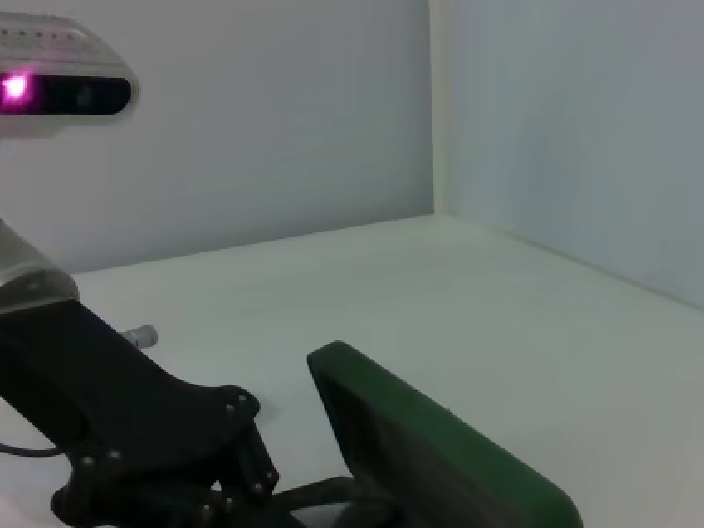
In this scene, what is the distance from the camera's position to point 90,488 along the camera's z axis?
342 millimetres

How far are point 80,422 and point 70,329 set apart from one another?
0.047 metres

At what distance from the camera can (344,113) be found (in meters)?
0.930

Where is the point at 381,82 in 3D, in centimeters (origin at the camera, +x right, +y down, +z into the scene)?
(2.7, -16.8, 93.6)

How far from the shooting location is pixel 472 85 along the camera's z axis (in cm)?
89.6

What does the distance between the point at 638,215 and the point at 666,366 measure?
0.141 metres

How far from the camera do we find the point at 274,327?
0.713 meters

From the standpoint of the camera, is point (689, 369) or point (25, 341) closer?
point (25, 341)

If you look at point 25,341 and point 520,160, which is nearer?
point 25,341

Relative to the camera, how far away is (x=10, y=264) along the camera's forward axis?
391 mm

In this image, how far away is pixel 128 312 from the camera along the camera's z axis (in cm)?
75.2

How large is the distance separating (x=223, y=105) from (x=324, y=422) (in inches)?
15.57

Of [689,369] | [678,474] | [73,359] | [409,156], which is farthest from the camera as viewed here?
[409,156]

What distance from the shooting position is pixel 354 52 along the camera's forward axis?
914 millimetres

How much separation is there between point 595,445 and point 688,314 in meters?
0.203

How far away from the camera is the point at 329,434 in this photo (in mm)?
556

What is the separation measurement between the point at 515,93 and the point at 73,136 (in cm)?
36.0

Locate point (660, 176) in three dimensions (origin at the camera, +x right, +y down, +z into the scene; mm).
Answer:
(212, -60, 686)

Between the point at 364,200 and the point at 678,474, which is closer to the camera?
the point at 678,474

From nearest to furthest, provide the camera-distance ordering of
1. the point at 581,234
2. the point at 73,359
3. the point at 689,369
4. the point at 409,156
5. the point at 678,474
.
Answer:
the point at 73,359
the point at 678,474
the point at 689,369
the point at 581,234
the point at 409,156

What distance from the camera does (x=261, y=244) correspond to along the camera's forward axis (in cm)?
91.7

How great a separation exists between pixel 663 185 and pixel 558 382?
17.5 cm

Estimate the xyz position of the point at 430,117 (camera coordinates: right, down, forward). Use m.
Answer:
(0.076, -0.141, 0.970)
